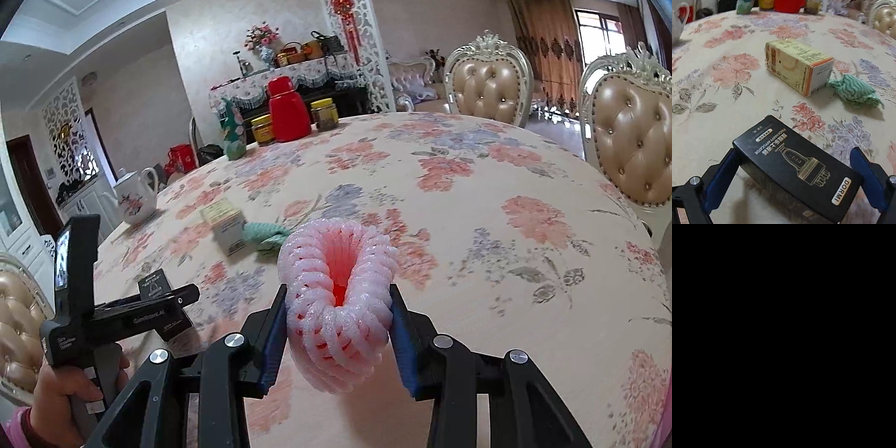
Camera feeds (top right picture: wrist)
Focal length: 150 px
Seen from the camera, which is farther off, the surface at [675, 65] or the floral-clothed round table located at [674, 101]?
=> the surface at [675, 65]
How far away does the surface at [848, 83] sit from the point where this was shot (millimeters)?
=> 180 millimeters
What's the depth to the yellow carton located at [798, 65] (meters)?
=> 0.188 meters
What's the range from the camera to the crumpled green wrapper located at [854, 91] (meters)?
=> 0.178 meters
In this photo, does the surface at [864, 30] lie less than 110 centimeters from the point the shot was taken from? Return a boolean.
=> true
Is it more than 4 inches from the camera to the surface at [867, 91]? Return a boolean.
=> true
